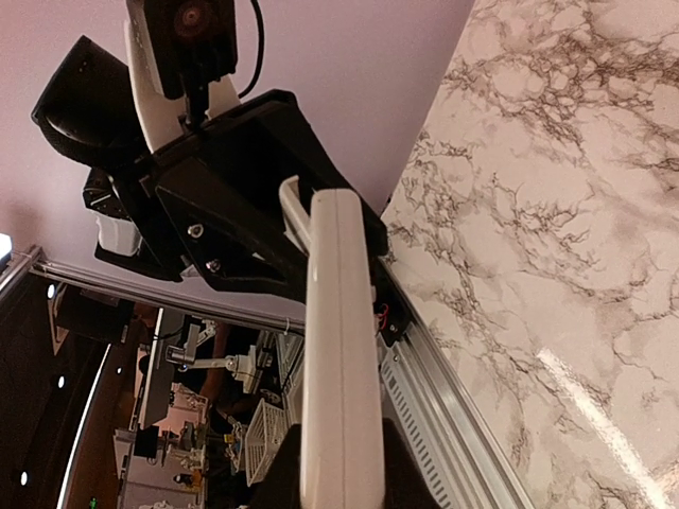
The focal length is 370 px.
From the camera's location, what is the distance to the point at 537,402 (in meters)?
0.290

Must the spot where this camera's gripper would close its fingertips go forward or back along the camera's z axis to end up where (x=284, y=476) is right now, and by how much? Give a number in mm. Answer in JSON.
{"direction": "back", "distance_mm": 28}

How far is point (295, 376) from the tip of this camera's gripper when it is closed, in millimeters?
917

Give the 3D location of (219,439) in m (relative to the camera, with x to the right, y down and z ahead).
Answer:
(-1.011, 1.691, 2.908)

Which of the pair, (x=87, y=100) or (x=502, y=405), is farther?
(x=502, y=405)

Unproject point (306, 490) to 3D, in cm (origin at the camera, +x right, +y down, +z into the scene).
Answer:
(-0.5, 4.4, 5.8)

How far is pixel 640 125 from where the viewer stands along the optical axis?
0.778 ft

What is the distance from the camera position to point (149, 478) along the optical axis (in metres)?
2.729

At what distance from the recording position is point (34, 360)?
3131 mm

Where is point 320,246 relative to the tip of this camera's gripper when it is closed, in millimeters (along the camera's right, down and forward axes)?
(-5, -53, 6)

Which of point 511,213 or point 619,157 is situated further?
point 511,213

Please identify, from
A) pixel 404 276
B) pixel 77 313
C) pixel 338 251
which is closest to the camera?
pixel 338 251

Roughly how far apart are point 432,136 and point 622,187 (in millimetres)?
385

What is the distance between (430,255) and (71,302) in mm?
909

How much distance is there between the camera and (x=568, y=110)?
325 millimetres

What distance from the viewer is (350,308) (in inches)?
3.36

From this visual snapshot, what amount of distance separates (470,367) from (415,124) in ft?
1.668

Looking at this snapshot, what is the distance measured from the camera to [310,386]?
2.87 inches

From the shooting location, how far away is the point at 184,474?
9.372ft

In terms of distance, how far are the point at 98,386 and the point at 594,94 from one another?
5567mm

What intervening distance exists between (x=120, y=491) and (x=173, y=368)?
287.6cm

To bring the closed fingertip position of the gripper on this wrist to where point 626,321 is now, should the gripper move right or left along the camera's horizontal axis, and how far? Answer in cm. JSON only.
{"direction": "right", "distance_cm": 23.9}

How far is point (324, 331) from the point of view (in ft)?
0.268

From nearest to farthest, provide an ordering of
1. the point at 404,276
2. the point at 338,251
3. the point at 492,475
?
1. the point at 338,251
2. the point at 492,475
3. the point at 404,276

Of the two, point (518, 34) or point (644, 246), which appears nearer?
point (644, 246)

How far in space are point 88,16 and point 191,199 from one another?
2.256 feet

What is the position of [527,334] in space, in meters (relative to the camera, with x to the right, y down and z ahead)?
(0.198, 0.083, 0.327)
